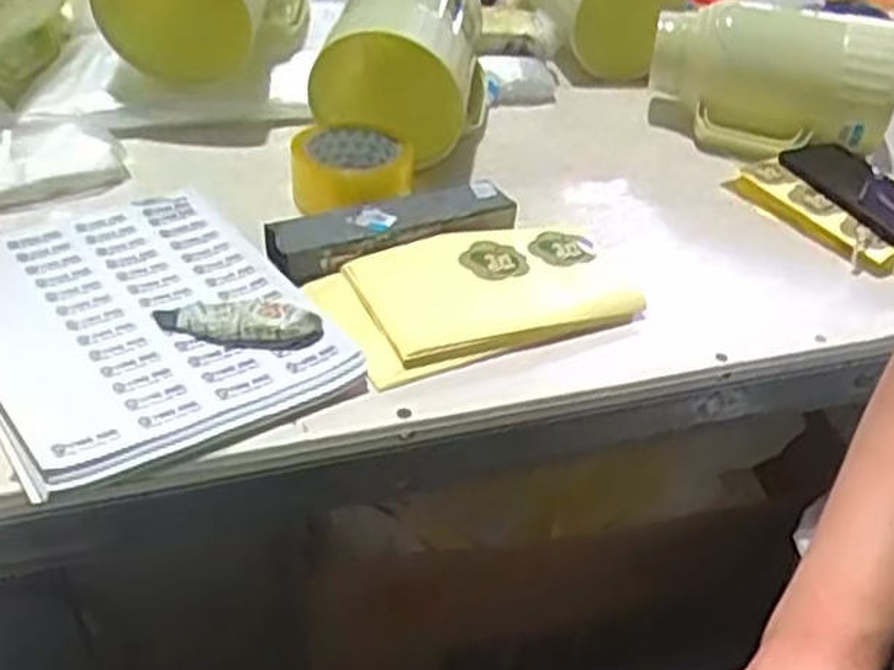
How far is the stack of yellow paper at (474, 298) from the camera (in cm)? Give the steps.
Edge pixels: (303, 287), (645, 304)
Actual size ≈ 26.6 cm
Apparent size = √((645 − 303)² + (304 − 287)²) = 342 px
Focal length ≈ 950 px
Distance from the camera = focal length × actual size / apparent size = 950 × 26.6 / 342 = 73.9 cm
